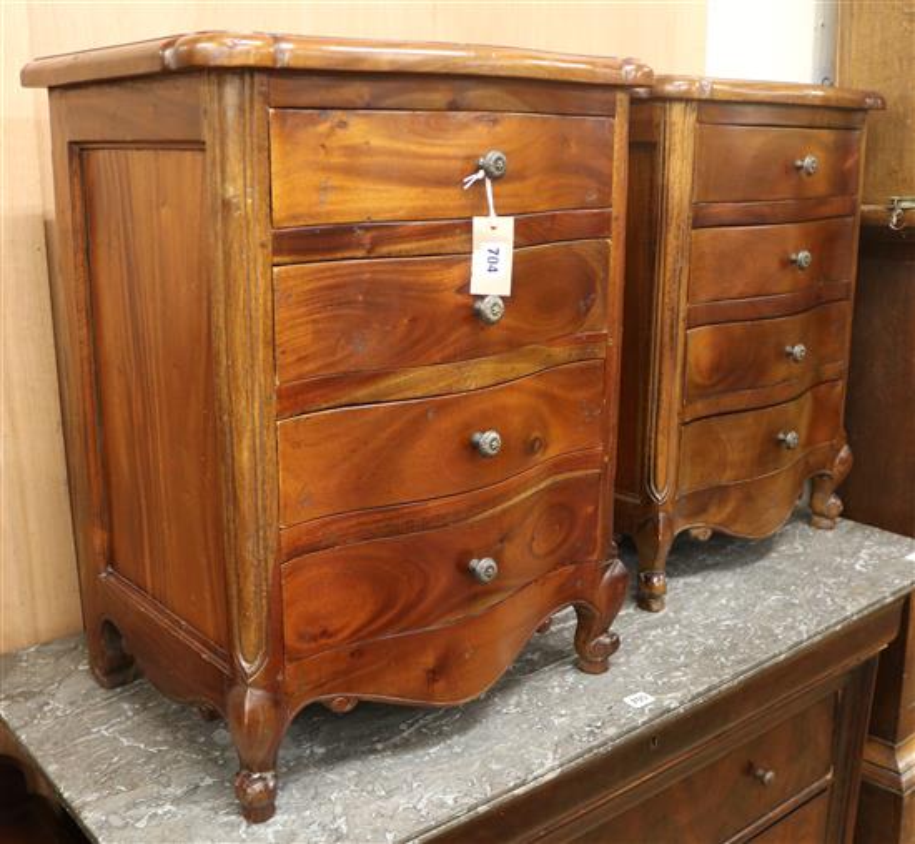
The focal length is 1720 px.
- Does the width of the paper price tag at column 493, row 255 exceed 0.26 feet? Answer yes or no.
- No
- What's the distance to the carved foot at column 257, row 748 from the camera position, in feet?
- ~4.8 feet
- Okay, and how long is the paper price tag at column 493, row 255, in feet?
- ~0.2 feet
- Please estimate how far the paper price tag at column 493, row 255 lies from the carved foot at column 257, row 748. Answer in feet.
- ~1.6 feet
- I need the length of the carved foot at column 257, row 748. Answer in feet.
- ~0.4 feet
